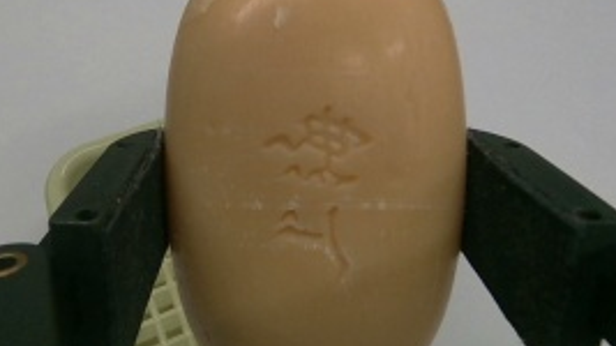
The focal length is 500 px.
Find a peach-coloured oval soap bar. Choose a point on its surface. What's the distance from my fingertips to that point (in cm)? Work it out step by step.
Where the fingertips would meet: at (301, 169), depth ≈ 11.4 cm
Peach-coloured oval soap bar: at (317, 118), depth ≈ 8.1 cm
Forward = object depth - fingertip depth = 8.1 - 11.4 = -3.3 cm
Right of the fingertips ≈ 0.0 cm
Down from the fingertips ≈ -1.0 cm
Straight-line distance = √(forward² + right² + down²) = √((-3.3)² + 0.0² + (-1.0)²) = 3.4 cm
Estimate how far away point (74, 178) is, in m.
0.20
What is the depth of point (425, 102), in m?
0.08
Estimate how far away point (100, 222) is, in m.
0.07
